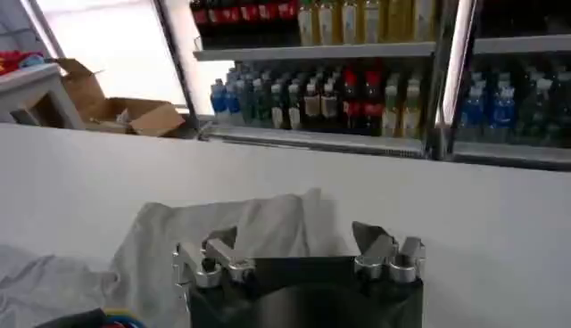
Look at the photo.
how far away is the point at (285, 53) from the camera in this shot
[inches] 41.0 inches.
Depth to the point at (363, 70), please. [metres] 1.094 metres.
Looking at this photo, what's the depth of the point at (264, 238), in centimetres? 24.2 centimetres.
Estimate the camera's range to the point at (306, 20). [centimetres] 98.1 centimetres.
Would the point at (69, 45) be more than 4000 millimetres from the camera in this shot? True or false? False.
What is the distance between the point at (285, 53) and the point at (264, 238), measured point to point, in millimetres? 924 millimetres.
